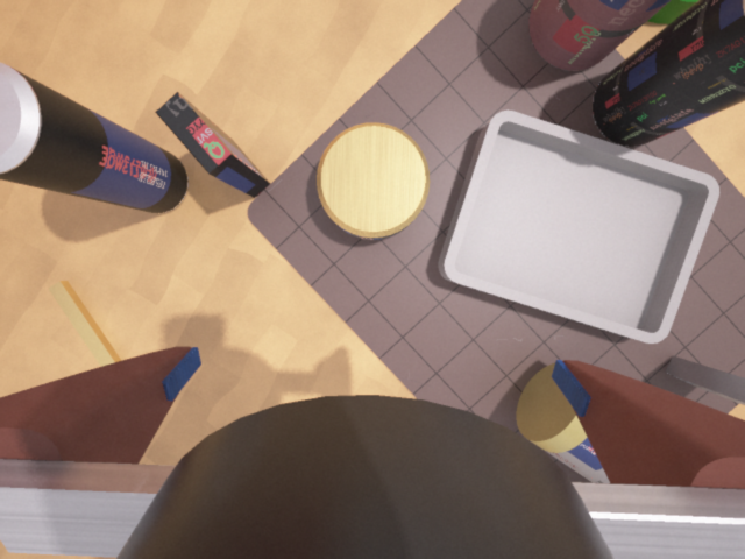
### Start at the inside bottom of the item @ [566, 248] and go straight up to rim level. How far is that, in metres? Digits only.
0.017

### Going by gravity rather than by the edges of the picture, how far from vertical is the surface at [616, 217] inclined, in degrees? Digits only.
90

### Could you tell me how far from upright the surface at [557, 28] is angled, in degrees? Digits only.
0

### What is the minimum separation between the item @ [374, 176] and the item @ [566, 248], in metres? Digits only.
0.028

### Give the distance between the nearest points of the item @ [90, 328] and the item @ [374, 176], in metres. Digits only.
0.221

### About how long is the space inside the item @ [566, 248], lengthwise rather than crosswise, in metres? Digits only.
0.169

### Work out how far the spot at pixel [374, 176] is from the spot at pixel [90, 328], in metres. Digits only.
0.270

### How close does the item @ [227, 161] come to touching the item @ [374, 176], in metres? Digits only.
0.044

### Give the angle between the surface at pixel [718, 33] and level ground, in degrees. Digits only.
90

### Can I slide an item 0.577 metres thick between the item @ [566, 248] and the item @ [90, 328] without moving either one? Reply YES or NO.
NO

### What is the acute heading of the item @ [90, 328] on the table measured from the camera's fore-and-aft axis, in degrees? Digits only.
35

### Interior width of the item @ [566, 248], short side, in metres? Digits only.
0.120

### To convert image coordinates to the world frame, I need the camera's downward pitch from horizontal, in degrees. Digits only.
87

